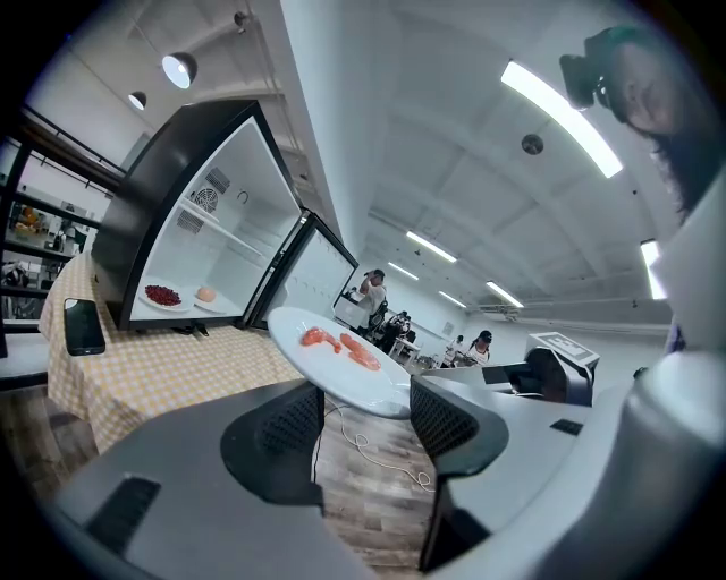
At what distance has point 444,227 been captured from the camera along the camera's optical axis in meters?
3.780

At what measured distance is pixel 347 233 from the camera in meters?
3.841

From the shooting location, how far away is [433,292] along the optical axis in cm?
634.4

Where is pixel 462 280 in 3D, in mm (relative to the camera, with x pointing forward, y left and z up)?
(5402, -3339, 403)

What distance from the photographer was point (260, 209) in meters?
0.542

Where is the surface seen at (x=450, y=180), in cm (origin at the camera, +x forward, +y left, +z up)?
(262.0, -157.7, 204.6)

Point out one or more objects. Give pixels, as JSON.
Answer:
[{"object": "plate", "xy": [342, 366]}]

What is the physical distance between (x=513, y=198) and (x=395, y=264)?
162.78 inches

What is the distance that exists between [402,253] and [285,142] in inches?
179.09

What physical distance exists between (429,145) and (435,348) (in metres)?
6.215

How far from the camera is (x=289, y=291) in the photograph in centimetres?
62.3

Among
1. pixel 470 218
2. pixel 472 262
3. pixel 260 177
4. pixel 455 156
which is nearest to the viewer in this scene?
pixel 260 177

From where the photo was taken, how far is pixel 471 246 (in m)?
3.845

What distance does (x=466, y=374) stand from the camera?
0.115 metres

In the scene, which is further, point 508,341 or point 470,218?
point 508,341

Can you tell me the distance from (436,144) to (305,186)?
121.91 inches

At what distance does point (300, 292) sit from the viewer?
26.41 inches

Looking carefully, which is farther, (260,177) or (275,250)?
(275,250)
